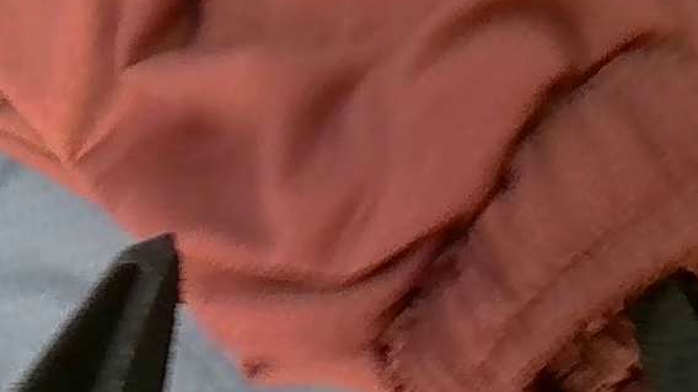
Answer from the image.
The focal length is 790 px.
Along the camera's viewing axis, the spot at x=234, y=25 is 19.3 cm out.
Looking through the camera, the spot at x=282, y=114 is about 17.2 cm away.
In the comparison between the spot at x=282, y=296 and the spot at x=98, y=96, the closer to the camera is the spot at x=282, y=296.
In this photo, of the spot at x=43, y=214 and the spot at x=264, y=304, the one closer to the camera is the spot at x=264, y=304.
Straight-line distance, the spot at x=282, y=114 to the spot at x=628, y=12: 7.1 cm.
